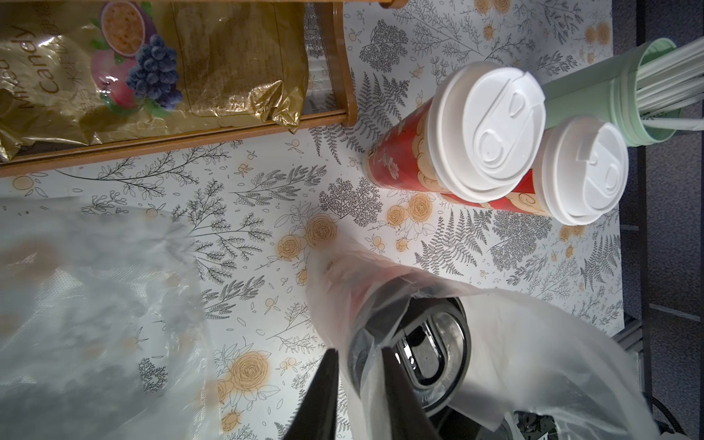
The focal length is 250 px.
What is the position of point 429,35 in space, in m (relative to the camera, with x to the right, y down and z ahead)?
(0.103, -0.238, 0.343)

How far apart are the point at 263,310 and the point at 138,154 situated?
19.2 centimetres

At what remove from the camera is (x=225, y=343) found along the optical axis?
0.913 ft

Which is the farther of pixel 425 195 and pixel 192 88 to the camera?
pixel 425 195

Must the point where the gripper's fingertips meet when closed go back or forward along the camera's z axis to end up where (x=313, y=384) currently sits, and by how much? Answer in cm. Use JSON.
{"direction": "back", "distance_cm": 2.0}

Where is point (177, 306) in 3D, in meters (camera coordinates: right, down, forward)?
(-0.186, 0.086, 0.259)

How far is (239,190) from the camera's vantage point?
0.27 meters

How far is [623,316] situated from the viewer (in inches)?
22.06

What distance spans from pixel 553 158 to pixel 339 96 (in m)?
0.21

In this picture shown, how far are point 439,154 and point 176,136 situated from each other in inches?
9.00

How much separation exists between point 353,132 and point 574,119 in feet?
0.71

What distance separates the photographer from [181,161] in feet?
0.83

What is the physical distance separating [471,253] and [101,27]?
46.5 cm

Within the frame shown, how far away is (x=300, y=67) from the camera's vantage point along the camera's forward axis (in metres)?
0.24

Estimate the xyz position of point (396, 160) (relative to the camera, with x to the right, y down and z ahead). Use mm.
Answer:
(37, -50, 223)

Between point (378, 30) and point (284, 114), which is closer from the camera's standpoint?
point (284, 114)

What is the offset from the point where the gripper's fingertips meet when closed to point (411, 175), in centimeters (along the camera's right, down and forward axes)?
(4.8, -8.5, 11.8)

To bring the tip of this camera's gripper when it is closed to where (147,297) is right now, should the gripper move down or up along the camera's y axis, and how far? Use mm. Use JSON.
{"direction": "down", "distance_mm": 24}

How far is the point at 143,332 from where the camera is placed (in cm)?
25.1

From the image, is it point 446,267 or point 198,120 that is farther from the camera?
point 446,267

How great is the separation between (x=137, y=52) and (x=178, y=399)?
0.31m

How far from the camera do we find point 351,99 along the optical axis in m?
0.27

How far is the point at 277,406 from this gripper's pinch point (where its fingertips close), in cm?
28.2

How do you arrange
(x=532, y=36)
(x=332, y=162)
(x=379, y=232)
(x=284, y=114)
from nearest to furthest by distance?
(x=284, y=114), (x=332, y=162), (x=379, y=232), (x=532, y=36)

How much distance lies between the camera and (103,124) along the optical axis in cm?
20.0

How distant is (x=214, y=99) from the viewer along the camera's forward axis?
0.21m

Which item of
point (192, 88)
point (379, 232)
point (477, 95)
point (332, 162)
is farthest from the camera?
point (379, 232)
